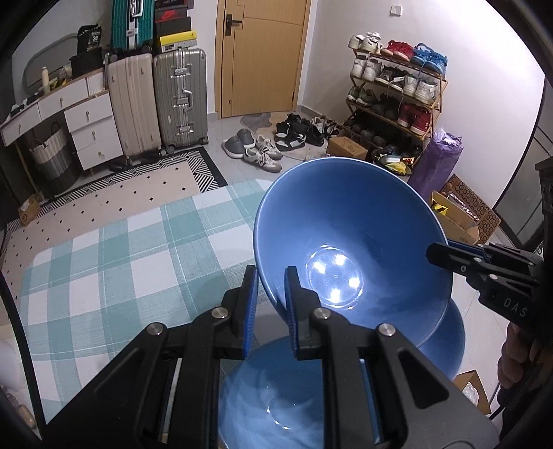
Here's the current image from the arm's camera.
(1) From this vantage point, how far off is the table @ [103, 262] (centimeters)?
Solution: The camera is 34.4 centimeters from the table @ [103, 262].
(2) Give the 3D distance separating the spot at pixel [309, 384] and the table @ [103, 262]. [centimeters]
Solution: It comes to 45.3 centimeters.
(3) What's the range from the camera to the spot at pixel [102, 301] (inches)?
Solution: 11.3 inches or so.
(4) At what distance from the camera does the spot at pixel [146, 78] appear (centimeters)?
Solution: It's about 111.6 centimeters away.
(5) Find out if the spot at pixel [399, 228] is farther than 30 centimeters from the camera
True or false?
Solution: false
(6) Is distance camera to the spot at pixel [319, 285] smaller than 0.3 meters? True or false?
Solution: true
